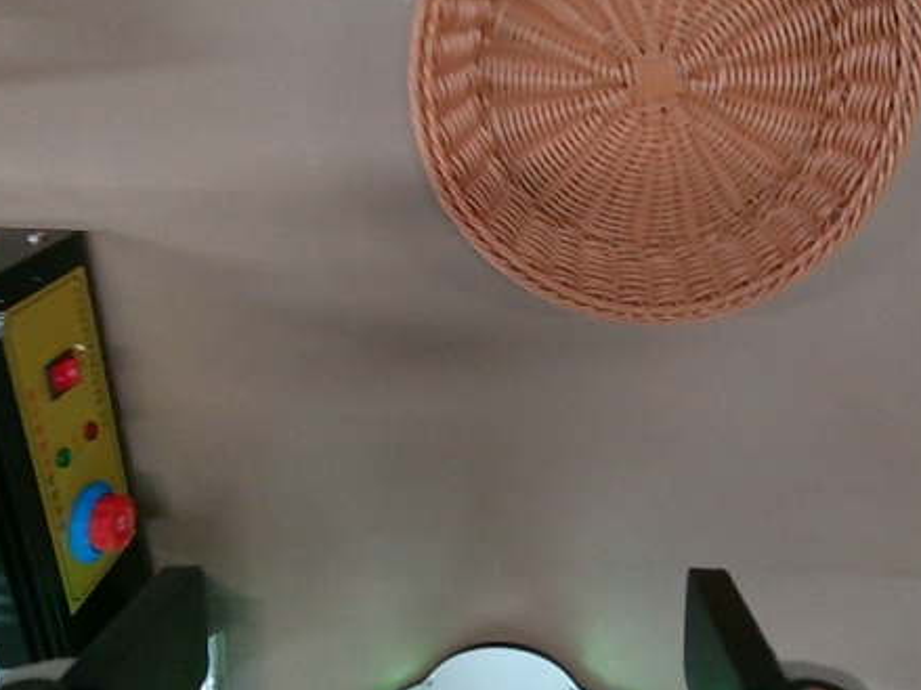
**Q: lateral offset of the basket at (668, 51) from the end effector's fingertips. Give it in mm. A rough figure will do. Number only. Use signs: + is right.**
109

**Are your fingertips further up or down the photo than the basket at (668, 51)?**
down

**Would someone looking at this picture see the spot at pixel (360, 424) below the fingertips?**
no

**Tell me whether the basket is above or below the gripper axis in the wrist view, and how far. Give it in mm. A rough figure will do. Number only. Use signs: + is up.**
159

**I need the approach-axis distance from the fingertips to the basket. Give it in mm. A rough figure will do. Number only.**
367

